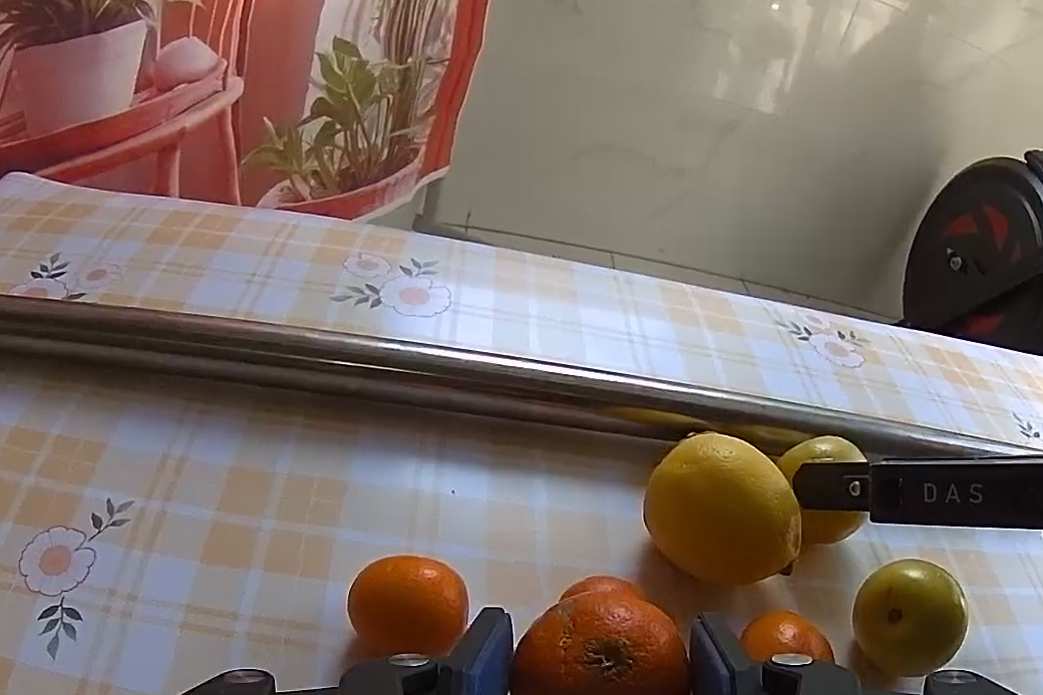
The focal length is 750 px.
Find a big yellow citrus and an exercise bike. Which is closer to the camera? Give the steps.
Big yellow citrus: at (721, 508), depth ≈ 26.9 cm
Exercise bike: at (1012, 253), depth ≈ 111.9 cm
Depths: 26.9 < 111.9
Answer: big yellow citrus
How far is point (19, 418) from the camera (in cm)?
25.0
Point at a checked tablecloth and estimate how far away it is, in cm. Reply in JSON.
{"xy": [108, 473], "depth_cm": 24.8}
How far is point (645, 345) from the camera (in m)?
0.409
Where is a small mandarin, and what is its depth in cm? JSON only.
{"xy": [786, 636], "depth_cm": 24.8}
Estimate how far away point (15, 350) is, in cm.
26.3
